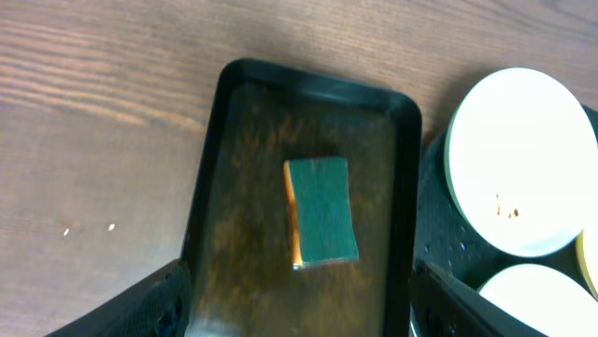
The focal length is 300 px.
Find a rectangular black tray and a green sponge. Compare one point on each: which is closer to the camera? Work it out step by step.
Rectangular black tray: at (291, 113), depth ≈ 29.8 cm
Green sponge: at (316, 176), depth ≈ 25.8 cm
Compare the depths: 25.8 < 29.8
Answer: green sponge
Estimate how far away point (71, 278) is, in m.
0.24
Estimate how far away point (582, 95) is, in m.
0.37
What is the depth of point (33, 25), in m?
0.27
